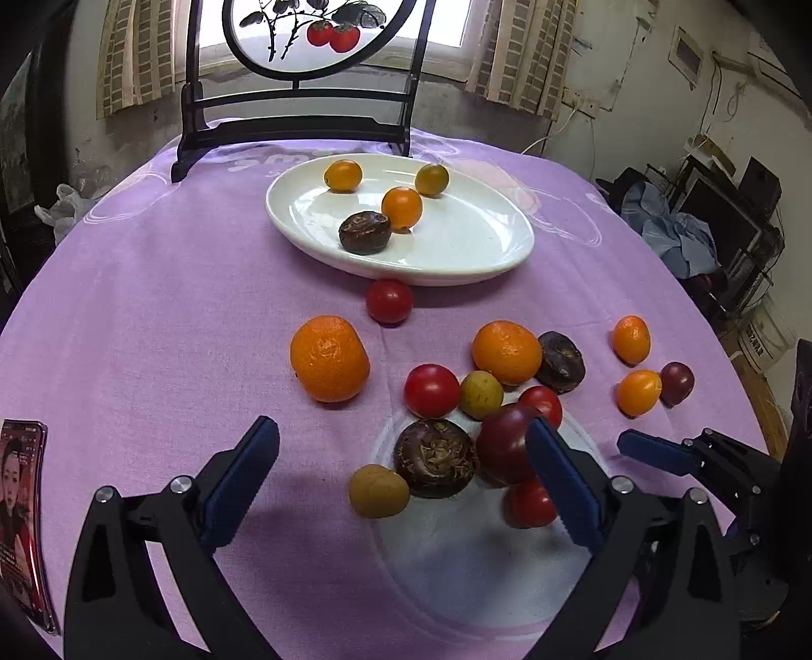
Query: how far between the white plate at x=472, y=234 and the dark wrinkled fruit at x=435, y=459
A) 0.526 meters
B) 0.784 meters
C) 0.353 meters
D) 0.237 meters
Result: D
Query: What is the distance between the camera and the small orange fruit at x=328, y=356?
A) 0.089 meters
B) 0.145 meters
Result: B
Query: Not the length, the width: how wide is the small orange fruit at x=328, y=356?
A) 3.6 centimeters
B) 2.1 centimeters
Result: A
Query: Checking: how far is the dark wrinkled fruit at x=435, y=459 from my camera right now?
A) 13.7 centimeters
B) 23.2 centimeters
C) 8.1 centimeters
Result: A
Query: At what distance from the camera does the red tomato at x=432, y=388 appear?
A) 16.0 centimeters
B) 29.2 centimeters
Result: A
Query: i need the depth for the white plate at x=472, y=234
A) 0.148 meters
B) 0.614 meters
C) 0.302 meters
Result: C
